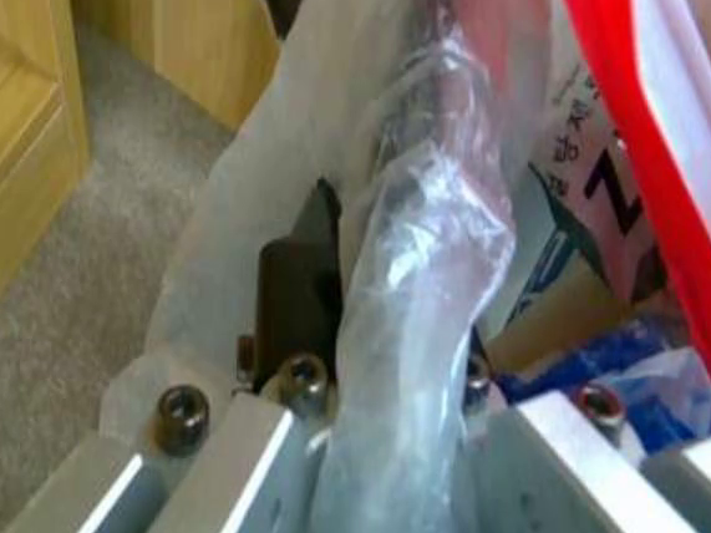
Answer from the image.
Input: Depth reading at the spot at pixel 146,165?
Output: That's 44.8cm.
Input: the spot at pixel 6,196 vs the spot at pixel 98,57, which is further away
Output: The spot at pixel 98,57 is farther.
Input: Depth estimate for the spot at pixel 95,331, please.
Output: 39.5cm or so.
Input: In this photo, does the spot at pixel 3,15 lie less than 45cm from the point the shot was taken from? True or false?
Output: true
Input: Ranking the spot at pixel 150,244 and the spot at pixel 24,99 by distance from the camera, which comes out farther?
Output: The spot at pixel 150,244 is further.
